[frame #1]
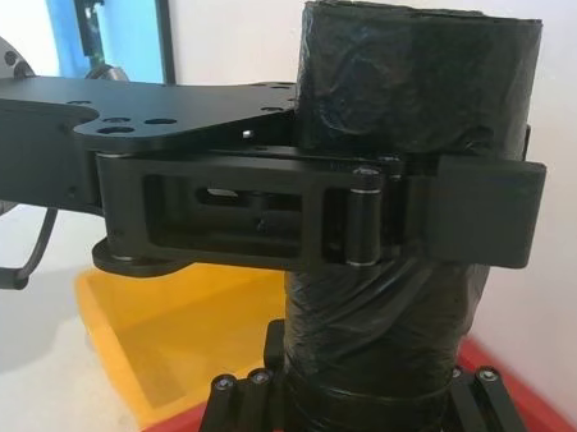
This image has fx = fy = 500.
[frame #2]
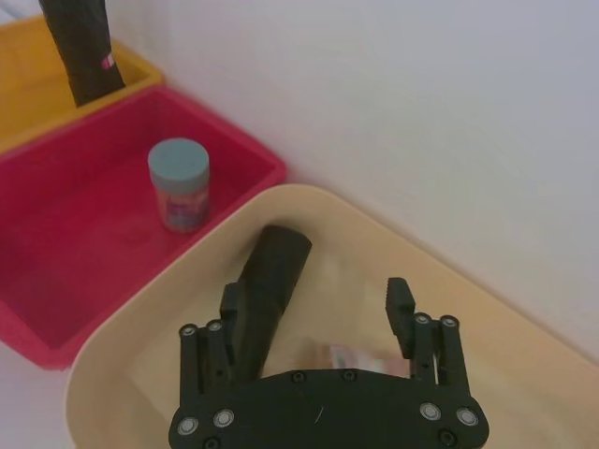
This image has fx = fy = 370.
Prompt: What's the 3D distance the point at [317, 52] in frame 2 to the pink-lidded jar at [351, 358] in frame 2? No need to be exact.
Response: about 241 mm

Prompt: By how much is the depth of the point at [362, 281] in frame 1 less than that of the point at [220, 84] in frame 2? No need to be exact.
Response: 251 mm

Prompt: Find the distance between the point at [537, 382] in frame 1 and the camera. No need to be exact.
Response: about 328 mm

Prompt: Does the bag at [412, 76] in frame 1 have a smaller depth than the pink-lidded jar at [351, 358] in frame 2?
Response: yes

